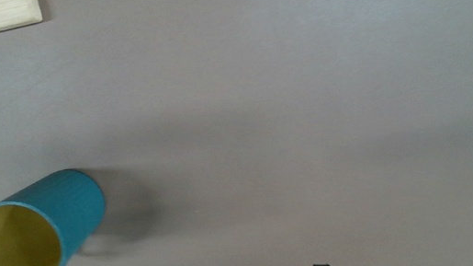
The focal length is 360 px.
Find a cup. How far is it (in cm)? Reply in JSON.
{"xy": [26, 237], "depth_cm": 35.4}
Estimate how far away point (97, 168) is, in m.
0.38
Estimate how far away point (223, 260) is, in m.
0.39
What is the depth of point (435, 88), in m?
0.34
